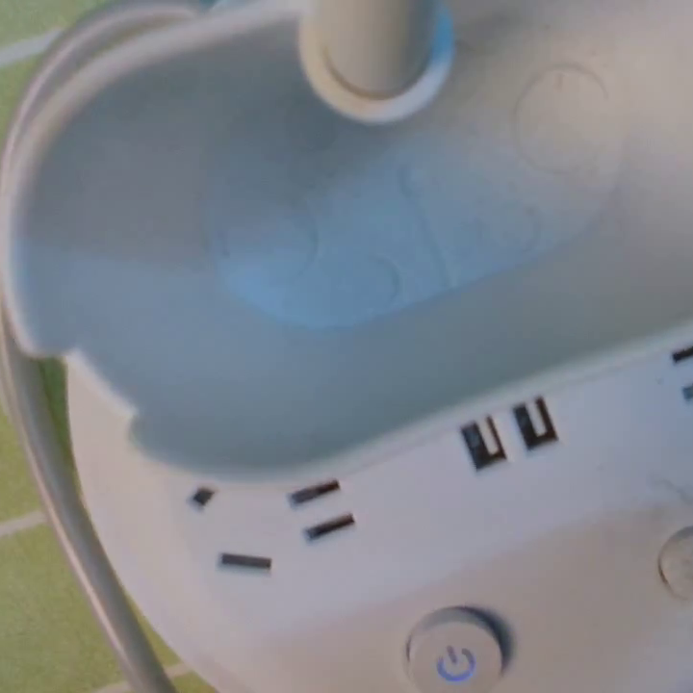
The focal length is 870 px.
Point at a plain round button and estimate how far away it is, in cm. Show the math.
Position in the image: (680, 561)
Endpoints: (676, 597), (686, 527)
Size in pixels = √((686 − 676)² + (597 − 527)²) = 71 px
Actual size ≈ 1.2 cm
Depth = focal length × actual size ÷ size in pixels = 870 × 1.2 ÷ 71 = 14.7 cm
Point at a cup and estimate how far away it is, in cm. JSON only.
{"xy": [369, 290], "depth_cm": 13.2}
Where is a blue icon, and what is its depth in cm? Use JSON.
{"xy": [455, 659], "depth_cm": 14.1}
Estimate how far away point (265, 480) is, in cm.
7.6
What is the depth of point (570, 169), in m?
0.132
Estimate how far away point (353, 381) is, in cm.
10.5
